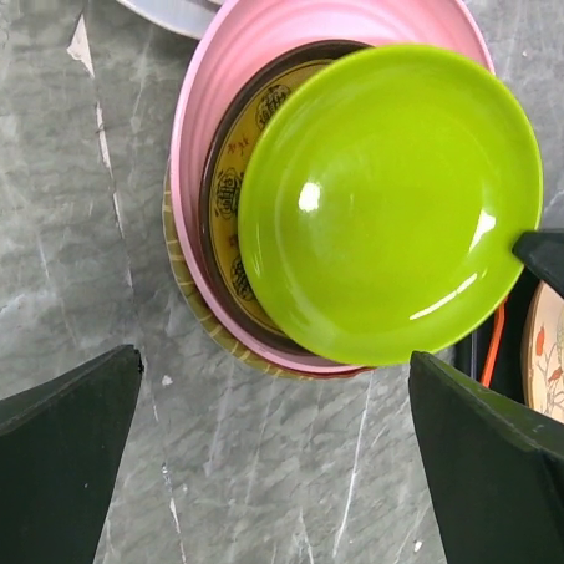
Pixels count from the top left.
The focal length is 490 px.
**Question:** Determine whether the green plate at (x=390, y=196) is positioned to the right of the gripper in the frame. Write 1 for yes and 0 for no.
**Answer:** 1

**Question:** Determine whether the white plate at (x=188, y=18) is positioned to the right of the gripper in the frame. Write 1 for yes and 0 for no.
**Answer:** 0

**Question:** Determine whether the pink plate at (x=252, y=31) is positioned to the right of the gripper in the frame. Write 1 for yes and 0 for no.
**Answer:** 0

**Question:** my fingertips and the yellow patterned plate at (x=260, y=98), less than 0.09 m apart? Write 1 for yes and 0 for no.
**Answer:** 0

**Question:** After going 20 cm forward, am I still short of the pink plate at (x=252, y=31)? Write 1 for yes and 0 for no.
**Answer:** 0

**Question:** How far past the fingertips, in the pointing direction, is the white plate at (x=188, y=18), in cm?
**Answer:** 13.6 cm

